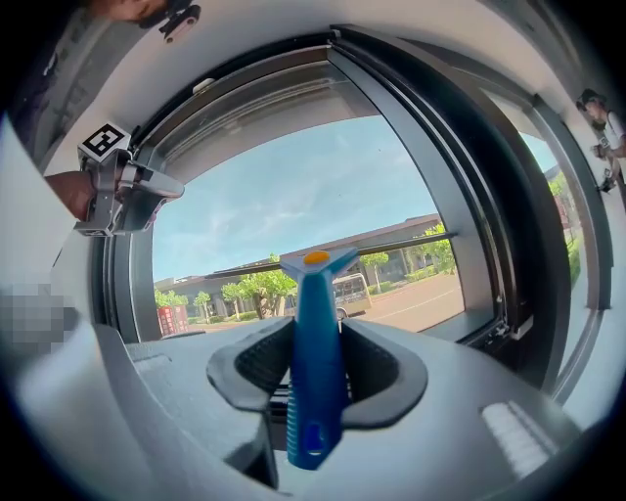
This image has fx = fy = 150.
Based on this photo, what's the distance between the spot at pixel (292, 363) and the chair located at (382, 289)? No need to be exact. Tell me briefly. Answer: I can't find the chair in this picture.
Estimate the true distance between the spot at pixel (262, 342) and the squeegee located at (316, 342). No need to be exact. Tell me briefly. Answer: Best guess: 3 cm.
